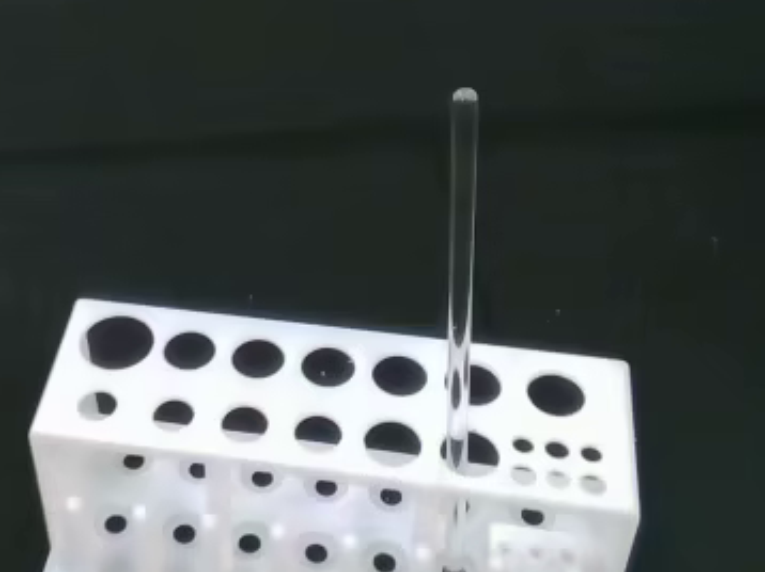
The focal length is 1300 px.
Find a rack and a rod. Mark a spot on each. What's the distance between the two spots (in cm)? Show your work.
Rack: at (336, 472), depth ≈ 48.4 cm
Rod: at (460, 274), depth ≈ 44.3 cm
Offset across the image ≈ 8.7 cm
Depth offset = 48.4 - 44.3 = 4.1 cm
Total distance = sqrt(offset across the image^2 + depth offset^2) = sqrt(8.7^2 + 4.1^2) = 9.6 cm
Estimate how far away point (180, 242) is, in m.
0.70
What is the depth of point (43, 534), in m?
0.57
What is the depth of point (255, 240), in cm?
70.0
